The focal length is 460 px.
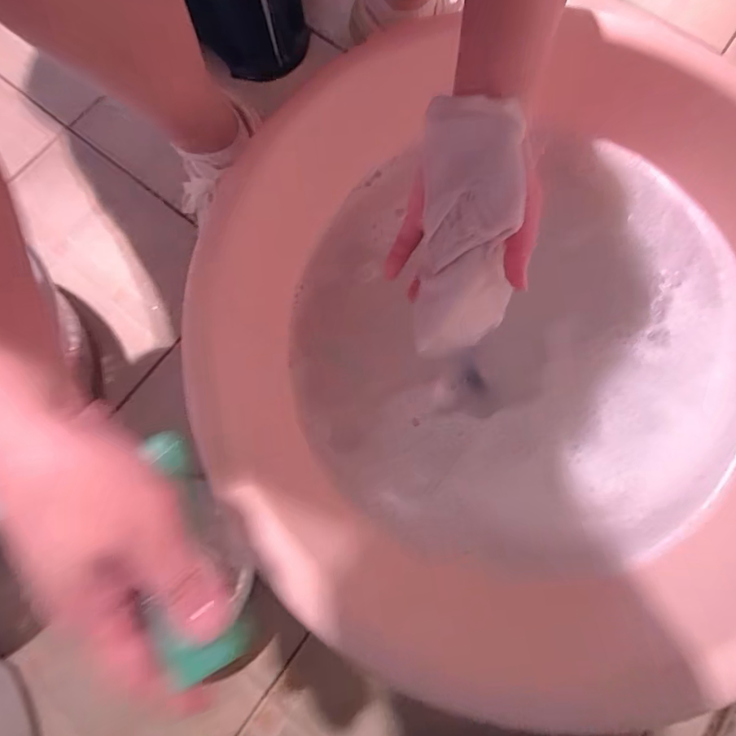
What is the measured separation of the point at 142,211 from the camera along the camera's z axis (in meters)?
0.571

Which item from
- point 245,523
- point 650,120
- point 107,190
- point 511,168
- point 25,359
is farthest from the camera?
point 107,190

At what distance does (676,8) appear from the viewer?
1.710 feet

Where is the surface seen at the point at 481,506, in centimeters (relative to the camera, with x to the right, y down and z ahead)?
(10.2, 11.9, 41.6)

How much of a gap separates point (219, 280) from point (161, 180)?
0.935ft

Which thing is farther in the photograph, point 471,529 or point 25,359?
point 471,529

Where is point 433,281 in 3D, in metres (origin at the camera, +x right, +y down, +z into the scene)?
(0.047, -0.061, 0.310)

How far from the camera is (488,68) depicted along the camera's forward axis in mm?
270

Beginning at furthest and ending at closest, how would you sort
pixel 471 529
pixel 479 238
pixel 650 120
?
pixel 650 120 → pixel 471 529 → pixel 479 238

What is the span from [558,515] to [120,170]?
2.040 ft

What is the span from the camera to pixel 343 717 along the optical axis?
0.484 metres

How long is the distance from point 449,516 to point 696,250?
1.154 ft

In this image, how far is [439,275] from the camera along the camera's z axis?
0.307 m

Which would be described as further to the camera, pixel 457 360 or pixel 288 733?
pixel 288 733

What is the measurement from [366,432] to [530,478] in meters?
0.154

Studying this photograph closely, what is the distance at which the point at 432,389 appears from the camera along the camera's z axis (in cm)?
43.8

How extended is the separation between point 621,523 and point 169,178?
2.001 ft

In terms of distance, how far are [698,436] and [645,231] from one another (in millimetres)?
206

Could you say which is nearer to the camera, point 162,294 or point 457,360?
point 457,360

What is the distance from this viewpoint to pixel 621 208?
441 millimetres

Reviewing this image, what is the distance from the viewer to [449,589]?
38.9cm

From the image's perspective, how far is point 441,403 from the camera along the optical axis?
1.431ft

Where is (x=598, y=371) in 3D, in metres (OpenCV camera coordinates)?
(0.224, 0.003, 0.426)
